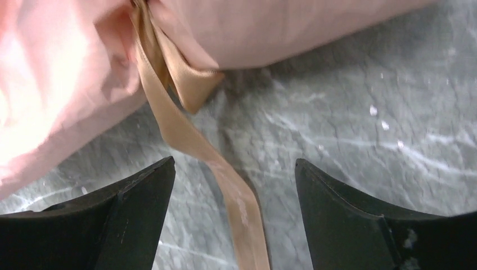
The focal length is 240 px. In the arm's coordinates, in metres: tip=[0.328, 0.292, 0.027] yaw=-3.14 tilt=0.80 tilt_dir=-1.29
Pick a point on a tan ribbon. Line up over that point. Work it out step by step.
Tan ribbon: at (164, 68)
Where the gripper would land: (240, 159)
Gap right in the image: about -0.027 m
Gap up in the image: about 0.054 m
Image right, in the arm's axes = (cos(yaw), sin(yaw)) = (cos(-3.14), sin(-3.14)) = (-1.000, -0.002)
Image up, in the arm's axes = (-sin(yaw), cos(yaw)) = (0.002, -1.000)
Move = gap right * image right + gap up * image up = -0.027 * (-1.000, -0.002) + 0.054 * (0.002, -1.000) = (0.027, -0.054) m
Goal = tip + move = (0.328, 0.292) + (0.027, -0.054) = (0.355, 0.238) m
Length of the move = sqrt(0.027^2 + (-0.054)^2) = 0.060 m
Lined up already (within 0.02 m)? 0.060 >= 0.02, so no
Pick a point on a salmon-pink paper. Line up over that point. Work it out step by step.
Salmon-pink paper: at (72, 92)
Where the gripper would land: (240, 159)
Gap right in the image: about -0.059 m
Gap up in the image: about 0.042 m
Image right, in the arm's axes = (cos(yaw), sin(yaw)) = (cos(-3.14), sin(-3.14)) = (-1.000, -0.002)
Image up, in the arm's axes = (-sin(yaw), cos(yaw)) = (0.002, -1.000)
Move = gap right * image right + gap up * image up = -0.059 * (-1.000, -0.002) + 0.042 * (0.002, -1.000) = (0.059, -0.042) m
Goal = tip + move = (0.328, 0.292) + (0.059, -0.042) = (0.387, 0.250) m
Length of the move = sqrt(0.059^2 + (-0.042)^2) = 0.072 m
Lined up already (within 0.02 m)? 0.072 >= 0.02, so no
